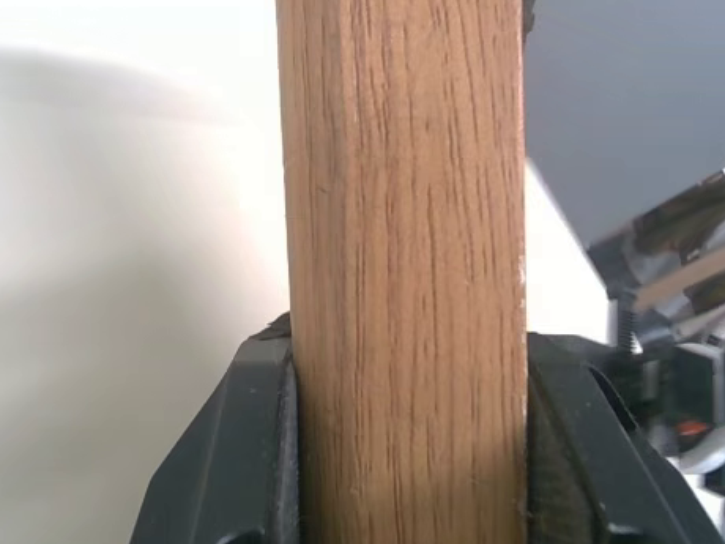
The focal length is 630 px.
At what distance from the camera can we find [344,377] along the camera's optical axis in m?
0.071

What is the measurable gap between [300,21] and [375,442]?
52 millimetres

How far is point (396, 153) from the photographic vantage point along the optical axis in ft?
0.237

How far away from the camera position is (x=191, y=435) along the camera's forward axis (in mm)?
68

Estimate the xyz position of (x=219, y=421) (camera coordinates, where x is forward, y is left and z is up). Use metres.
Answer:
(0.068, 0.016, -0.017)

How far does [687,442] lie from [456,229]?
9.69 inches

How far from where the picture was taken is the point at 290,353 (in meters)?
0.082

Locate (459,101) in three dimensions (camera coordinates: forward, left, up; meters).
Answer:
(0.074, -0.011, 0.020)

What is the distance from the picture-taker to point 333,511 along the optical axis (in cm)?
7.2

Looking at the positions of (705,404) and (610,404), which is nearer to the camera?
(610,404)

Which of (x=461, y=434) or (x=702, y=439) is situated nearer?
(x=461, y=434)

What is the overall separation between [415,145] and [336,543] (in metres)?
0.047

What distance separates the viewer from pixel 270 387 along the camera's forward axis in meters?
0.074

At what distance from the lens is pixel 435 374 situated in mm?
71

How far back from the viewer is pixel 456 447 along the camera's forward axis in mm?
71

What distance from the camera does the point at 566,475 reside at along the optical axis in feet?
0.208

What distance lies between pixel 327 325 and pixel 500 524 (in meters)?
0.031

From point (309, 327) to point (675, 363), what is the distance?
0.241m

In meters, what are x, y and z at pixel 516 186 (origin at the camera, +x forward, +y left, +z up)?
(0.074, -0.018, 0.010)

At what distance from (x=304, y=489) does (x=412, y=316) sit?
0.026 meters

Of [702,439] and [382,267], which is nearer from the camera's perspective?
[382,267]
